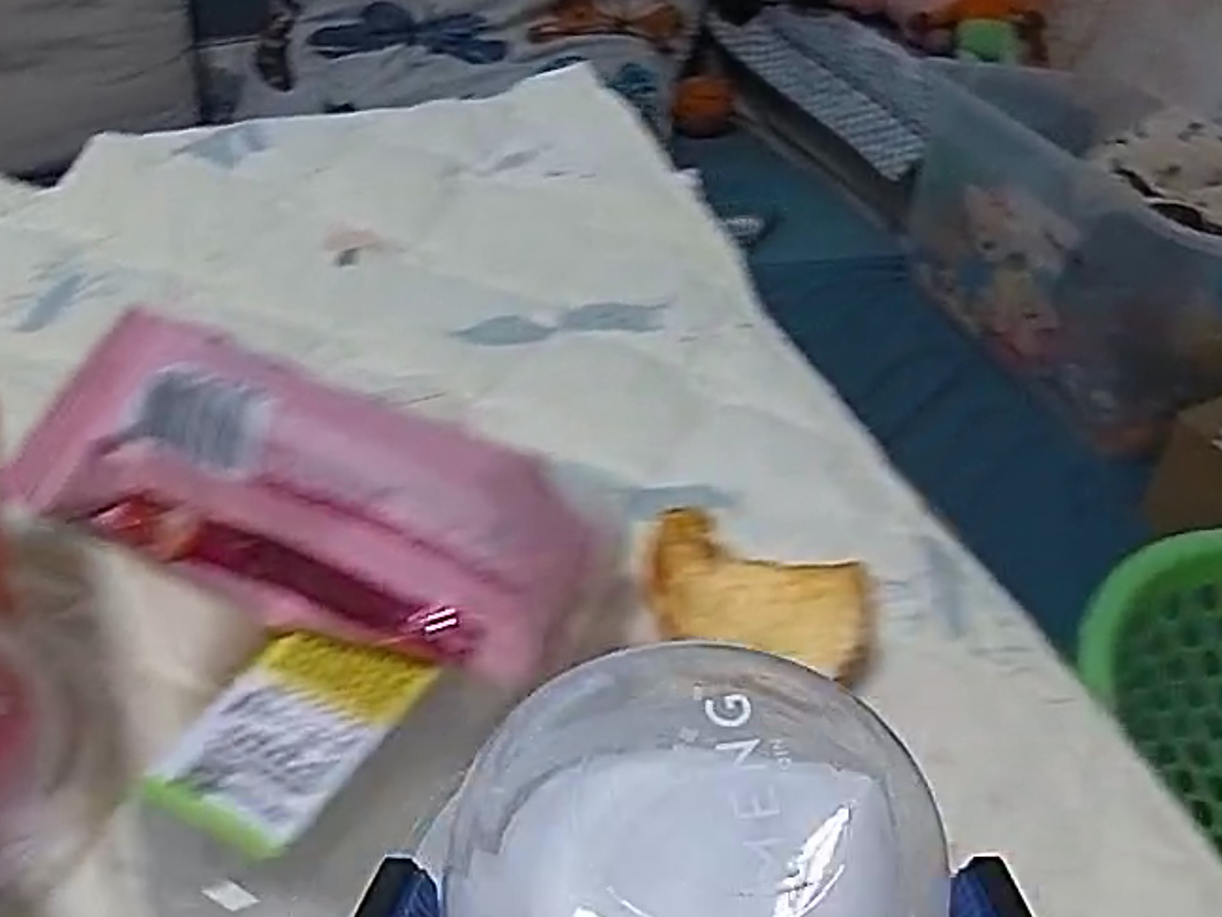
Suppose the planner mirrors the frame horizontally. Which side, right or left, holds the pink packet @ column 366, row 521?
right
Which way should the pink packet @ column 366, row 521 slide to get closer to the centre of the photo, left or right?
right
